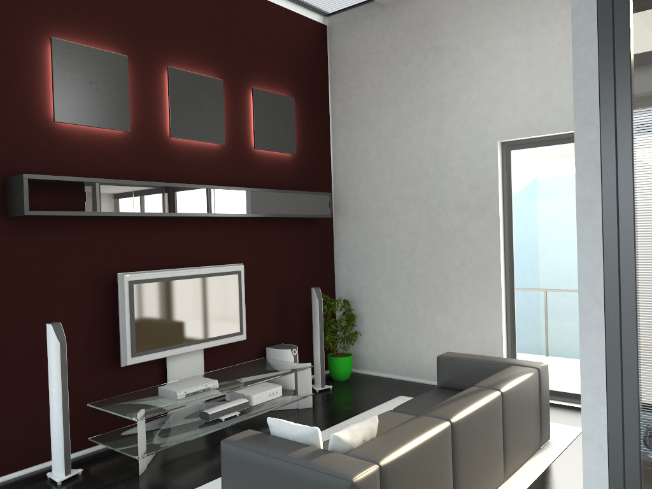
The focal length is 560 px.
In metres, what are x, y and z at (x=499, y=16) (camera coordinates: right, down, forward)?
(1.82, -2.39, 5.92)

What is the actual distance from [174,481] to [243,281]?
7.37 feet

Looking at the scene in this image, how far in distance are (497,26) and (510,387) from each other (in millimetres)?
3860

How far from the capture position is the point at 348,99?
718cm

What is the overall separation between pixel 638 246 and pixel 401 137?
5.74 m

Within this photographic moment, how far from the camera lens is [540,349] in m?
5.86

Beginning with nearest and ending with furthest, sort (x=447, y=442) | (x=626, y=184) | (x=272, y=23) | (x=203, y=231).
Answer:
(x=626, y=184) → (x=447, y=442) → (x=203, y=231) → (x=272, y=23)

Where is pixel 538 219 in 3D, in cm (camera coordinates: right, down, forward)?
(220, -25, 583)

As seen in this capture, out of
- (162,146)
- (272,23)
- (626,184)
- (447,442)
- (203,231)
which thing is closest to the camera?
(626,184)

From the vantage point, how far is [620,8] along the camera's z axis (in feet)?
3.70

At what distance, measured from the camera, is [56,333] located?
4205 millimetres

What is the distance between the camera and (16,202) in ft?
13.7

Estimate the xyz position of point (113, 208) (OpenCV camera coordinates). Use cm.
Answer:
(-176, -30, 466)

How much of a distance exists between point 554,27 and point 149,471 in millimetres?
5442

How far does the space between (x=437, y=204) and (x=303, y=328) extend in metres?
2.20

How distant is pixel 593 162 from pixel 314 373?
5.62m

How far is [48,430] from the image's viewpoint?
14.8 ft

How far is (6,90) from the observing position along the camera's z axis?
14.1 feet

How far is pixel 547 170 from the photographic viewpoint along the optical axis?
5758 mm

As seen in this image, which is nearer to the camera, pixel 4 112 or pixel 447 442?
pixel 447 442

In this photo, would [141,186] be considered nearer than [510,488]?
No

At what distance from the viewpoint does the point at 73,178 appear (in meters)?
4.39

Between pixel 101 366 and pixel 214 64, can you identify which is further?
pixel 214 64
